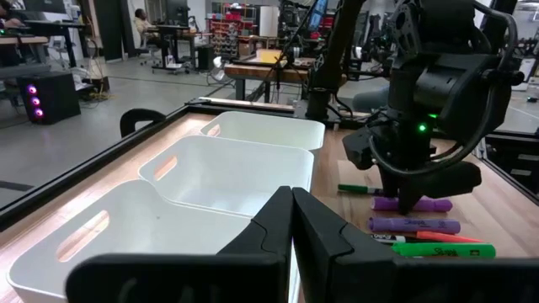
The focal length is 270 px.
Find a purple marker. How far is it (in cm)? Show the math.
Position in the image: (381, 224)
Endpoints: (368, 224), (460, 226)
Apparent size = √((460 − 368)² + (226 − 224)²) = 92 px
Actual size ≈ 11.9 cm
Distance = focal length × actual size / apparent size = 270 × 11.9 / 92 = 34.9 cm
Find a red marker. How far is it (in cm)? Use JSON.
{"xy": [424, 235], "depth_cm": 34.2}
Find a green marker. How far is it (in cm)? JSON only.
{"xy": [408, 249], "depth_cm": 31.3}
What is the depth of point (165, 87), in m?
4.120
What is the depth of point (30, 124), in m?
2.771
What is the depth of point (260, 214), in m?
0.079
